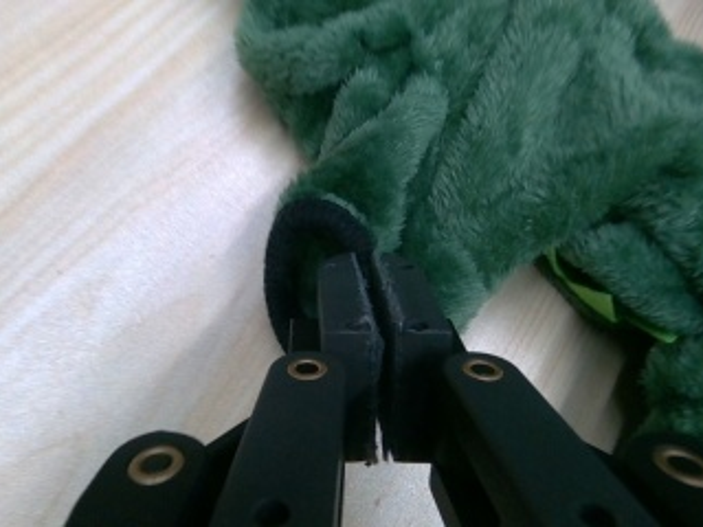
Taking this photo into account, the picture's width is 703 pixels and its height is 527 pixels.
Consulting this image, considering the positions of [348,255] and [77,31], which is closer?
[348,255]

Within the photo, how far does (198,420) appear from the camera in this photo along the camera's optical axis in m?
0.113

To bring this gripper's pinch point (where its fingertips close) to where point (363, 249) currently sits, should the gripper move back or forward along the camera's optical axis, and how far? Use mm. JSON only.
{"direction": "back", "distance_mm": 17}

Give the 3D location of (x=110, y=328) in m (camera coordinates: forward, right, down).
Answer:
(0.114, -0.060, 0.016)

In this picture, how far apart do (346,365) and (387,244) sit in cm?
3.6

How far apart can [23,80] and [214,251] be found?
7.4cm

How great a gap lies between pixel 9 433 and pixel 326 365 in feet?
0.277

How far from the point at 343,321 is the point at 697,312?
0.328 feet

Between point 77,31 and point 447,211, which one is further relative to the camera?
point 77,31

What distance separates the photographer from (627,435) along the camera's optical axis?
5.31 inches

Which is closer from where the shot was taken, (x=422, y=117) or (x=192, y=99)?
(x=422, y=117)

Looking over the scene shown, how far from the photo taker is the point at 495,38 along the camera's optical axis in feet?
0.420

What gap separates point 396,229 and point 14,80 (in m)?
0.115

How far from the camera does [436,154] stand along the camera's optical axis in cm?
12.6

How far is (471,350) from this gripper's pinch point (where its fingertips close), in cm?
3.9

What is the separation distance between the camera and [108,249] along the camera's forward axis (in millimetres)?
120

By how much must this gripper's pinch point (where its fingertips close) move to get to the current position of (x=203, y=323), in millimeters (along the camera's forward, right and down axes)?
(6, -41, 8)

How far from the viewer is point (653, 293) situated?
0.125m

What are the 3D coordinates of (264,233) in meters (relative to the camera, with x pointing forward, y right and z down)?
(0.130, -0.024, -0.008)

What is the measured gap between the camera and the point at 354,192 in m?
0.100

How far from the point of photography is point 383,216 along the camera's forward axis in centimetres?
10.2

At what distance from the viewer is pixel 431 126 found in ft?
0.400

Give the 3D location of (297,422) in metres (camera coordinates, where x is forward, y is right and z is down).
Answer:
(0.060, -0.007, 0.020)

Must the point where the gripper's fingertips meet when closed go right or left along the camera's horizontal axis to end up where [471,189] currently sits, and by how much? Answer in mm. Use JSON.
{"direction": "right", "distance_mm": 28}
